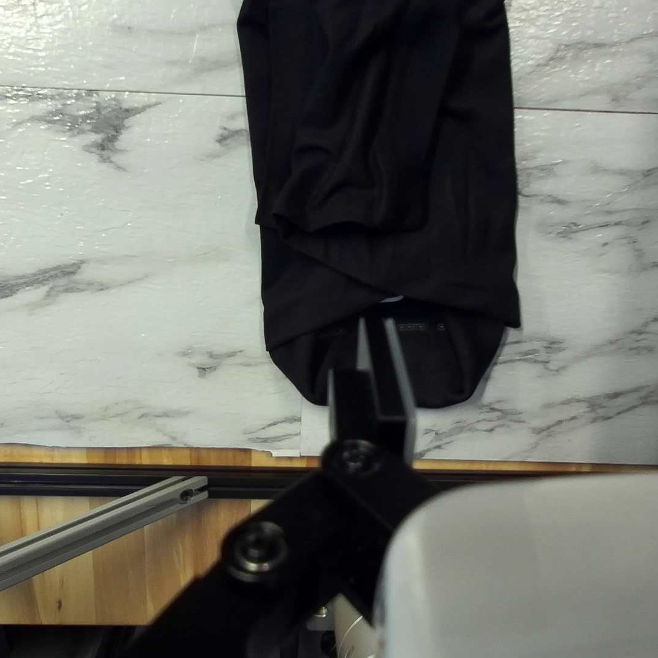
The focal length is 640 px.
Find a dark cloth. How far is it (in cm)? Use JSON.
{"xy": [376, 74], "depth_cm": 41.5}
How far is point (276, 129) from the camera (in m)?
0.447
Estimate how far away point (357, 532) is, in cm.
10.1
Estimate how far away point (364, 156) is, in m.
0.423
